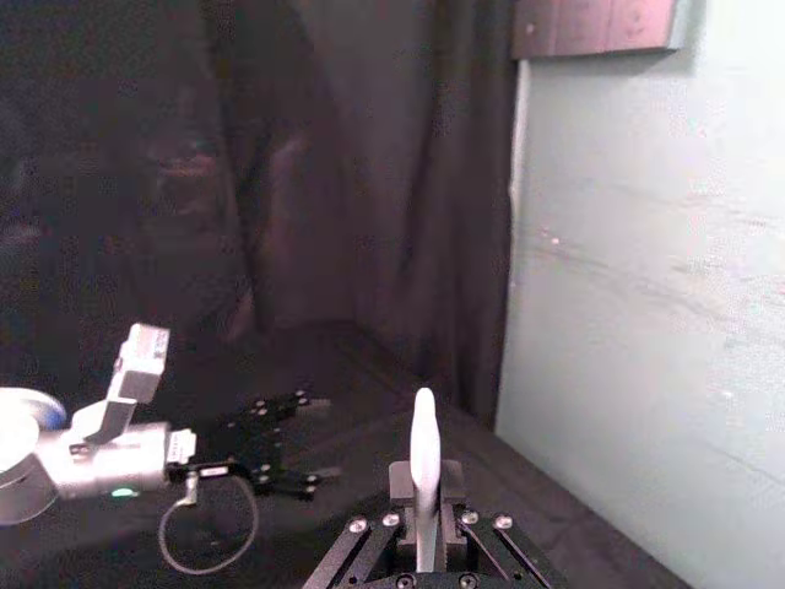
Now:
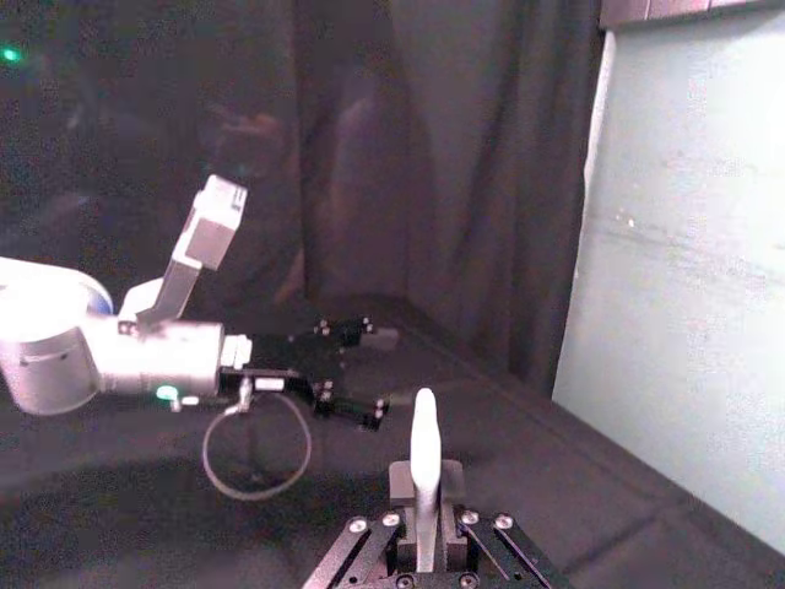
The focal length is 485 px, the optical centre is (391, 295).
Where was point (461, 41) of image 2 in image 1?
[383, 78]
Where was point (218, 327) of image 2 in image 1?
[163, 428]
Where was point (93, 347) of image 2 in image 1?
[49, 467]
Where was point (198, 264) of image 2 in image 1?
[132, 400]
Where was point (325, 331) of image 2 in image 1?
[262, 412]
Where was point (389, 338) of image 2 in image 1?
[322, 407]
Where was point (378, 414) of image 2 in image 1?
[310, 488]
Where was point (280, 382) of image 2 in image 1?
[222, 469]
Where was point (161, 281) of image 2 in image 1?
[102, 412]
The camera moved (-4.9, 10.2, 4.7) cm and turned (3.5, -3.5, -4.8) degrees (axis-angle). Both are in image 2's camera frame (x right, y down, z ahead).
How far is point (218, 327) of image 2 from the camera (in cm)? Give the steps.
Match in image 1: (163, 428)
Lens distortion: small
Corrected for the turn = (163, 428) rotated by (-3.5, 3.5, 4.8) degrees = (183, 438)
Parallax in y = 438 - 327 = 111 px
Pixels from centre = 438 - 295 = 143 px
Depth = (focal length · move down - pixels from centre · move ahead) / parallax = (485 · 10.2 - 143 · 4.7) / 111 = (4947 - 672.1) / 111 = 4274.9 / 111 = 38.5 cm
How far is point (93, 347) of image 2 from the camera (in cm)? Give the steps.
Match in image 1: (49, 467)
Lens distortion: small
Corrected for the turn = (49, 467) rotated by (-3.5, 3.5, 4.8) degrees = (71, 465)
Parallax in y = 465 - 347 = 118 px
Pixels from centre = 465 - 295 = 170 px
Depth = (focal length · move down - pixels from centre · move ahead) / parallax = (485 · 10.2 - 170 · 4.7) / 118 = (4947 - 799) / 118 = 4148 / 118 = 35.2 cm
